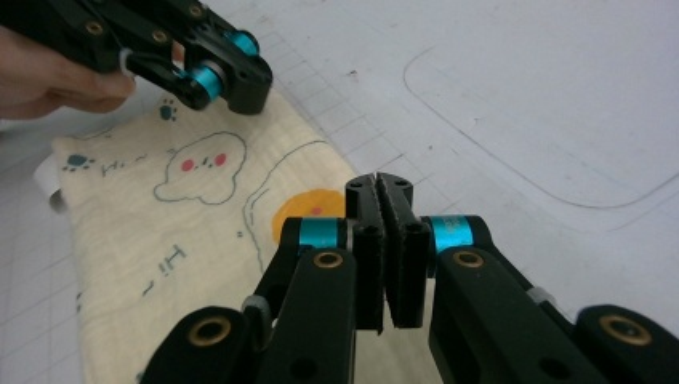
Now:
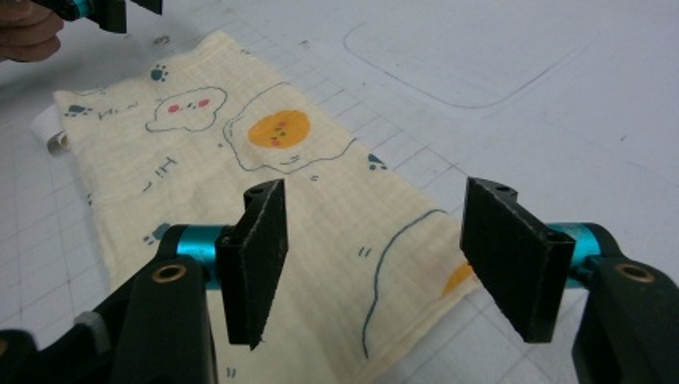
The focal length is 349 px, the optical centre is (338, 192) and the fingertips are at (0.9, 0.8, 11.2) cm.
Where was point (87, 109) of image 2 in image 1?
[89, 160]
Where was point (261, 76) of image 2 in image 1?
[287, 124]
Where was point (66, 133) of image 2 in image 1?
[64, 193]
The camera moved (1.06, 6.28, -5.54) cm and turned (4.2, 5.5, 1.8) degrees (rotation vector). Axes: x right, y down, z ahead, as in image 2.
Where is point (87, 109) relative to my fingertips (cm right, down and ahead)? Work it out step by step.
Same point in image 1: (89, 160)
Lens distortion: small
Corrected for the turn = (89, 160) rotated by (-4.2, -5.5, -1.8) degrees = (35, 193)
Disparity in y = 193 - 109 = 84 px
Pixels from centre = 193 - 192 = 1 px
Depth = (focal length * move down - pixels from centre * move ahead) / disparity = (349 * 6.28 - 1 * (-5.54)) / 84 = (2191.72 - (-5.54)) / 84 = 2197.26 / 84 = 26.2 cm
Right of the camera ~ -19.1 cm
Down from the camera ~ -6.3 cm
From the fingertips = (right, down, depth) - fingertips = (-19.1, -6.3, 26.2) - (0.9, 0.8, 11.2) = (-20.0, -7.1, 15.0) cm
Between the fingers? no
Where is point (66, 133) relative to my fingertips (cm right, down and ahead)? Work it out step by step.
Same point in image 1: (64, 193)
Lens distortion: small
Corrected for the turn = (64, 193) rotated by (-4.2, -5.5, -1.8) degrees = (5, 230)
Disparity in y = 230 - 133 = 97 px
Pixels from centre = 230 - 192 = 38 px
Depth = (focal length * move down - pixels from centre * move ahead) / disparity = (349 * 6.28 - 38 * (-5.54)) / 97 = (2191.72 - (-210.52)) / 97 = 2402.24 / 97 = 24.8 cm
Right of the camera ~ -19.6 cm
Down from the camera ~ -4.2 cm
From the fingertips = (right, down, depth) - fingertips = (-19.6, -4.2, 24.8) - (0.9, 0.8, 11.2) = (-20.5, -5.0, 13.6) cm
Between the fingers? no
